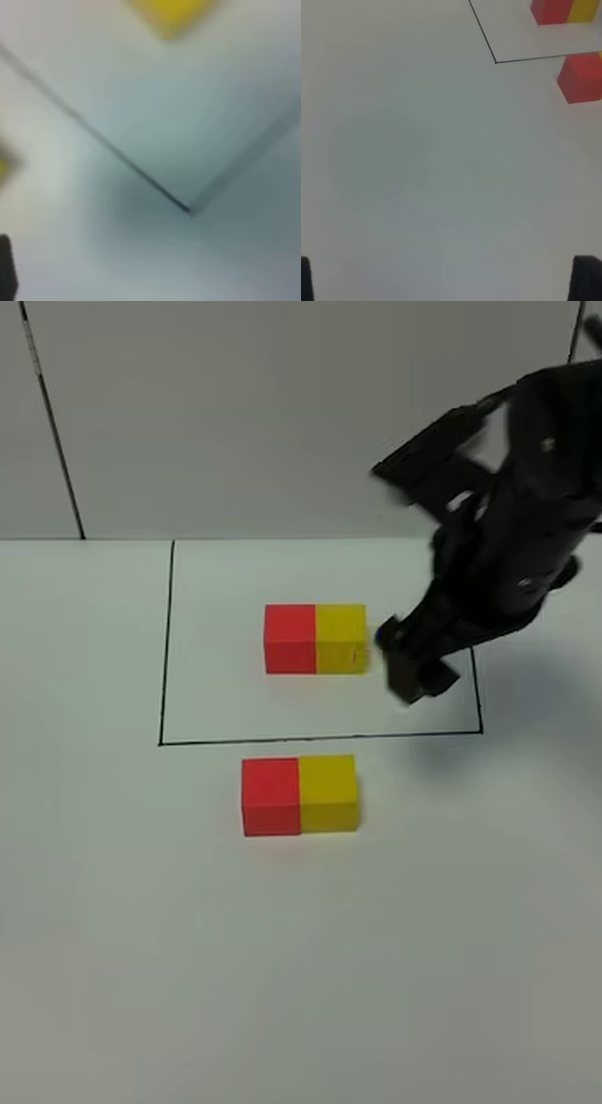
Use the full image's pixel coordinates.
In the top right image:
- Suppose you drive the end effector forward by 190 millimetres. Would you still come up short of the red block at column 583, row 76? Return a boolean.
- true
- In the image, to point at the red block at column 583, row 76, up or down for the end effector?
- up
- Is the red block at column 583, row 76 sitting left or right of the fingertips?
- right
